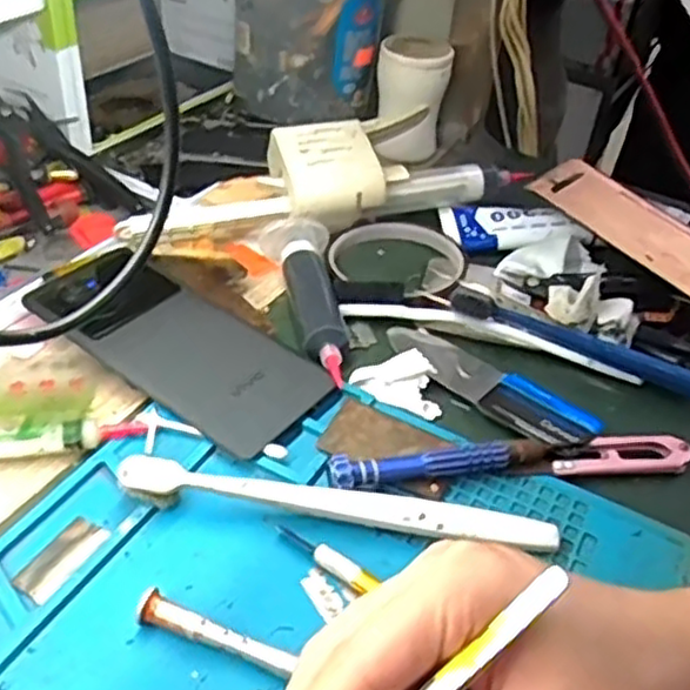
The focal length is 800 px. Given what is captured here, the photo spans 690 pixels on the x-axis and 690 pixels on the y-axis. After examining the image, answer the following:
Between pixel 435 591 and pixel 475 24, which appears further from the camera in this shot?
pixel 475 24

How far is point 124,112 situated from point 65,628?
0.446 meters

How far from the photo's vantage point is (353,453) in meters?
0.369

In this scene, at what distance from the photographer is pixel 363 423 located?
38.0cm

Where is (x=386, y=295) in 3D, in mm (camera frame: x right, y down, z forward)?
(23, -27, 440)

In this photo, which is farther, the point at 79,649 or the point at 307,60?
the point at 307,60

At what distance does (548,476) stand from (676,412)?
92 mm

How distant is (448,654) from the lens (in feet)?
0.751

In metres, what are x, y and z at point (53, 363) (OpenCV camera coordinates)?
(-0.149, 0.010, 0.408)

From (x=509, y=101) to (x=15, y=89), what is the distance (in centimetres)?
35.8

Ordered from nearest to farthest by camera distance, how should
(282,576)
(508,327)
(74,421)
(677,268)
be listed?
(282,576)
(74,421)
(508,327)
(677,268)

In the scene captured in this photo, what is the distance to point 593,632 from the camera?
0.762 feet

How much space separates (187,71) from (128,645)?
0.517 meters

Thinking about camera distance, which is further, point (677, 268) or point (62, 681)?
point (677, 268)

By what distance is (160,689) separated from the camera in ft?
0.935

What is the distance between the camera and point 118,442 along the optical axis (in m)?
0.363

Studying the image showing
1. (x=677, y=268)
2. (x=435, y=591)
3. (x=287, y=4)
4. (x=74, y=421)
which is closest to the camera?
(x=435, y=591)

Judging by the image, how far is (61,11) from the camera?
1.606 feet

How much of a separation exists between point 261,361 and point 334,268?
0.307ft

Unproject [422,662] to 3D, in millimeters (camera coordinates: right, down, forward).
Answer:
(21, 88, 224)

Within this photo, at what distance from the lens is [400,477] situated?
14.03 inches

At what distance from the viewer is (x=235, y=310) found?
0.435m

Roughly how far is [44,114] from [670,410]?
43.6cm
